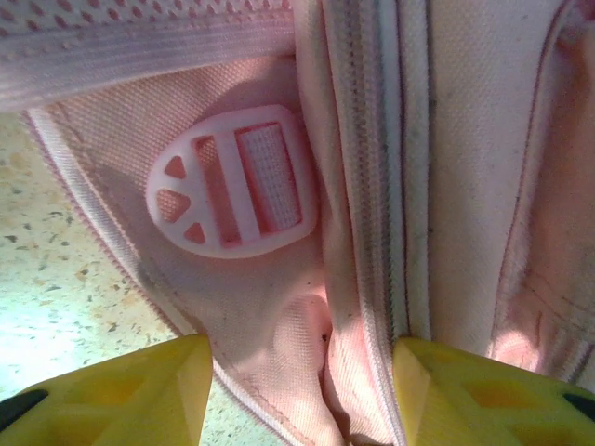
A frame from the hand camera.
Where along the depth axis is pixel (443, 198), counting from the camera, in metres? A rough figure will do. Approximately 0.08 m.
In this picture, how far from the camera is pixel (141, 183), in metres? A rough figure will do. Approximately 0.08 m.
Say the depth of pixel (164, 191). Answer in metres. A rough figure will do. Approximately 0.08 m.
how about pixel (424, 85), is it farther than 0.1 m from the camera No.
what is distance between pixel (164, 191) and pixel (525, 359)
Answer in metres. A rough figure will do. Approximately 0.11 m.
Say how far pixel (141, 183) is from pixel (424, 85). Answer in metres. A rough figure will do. Approximately 0.06 m.
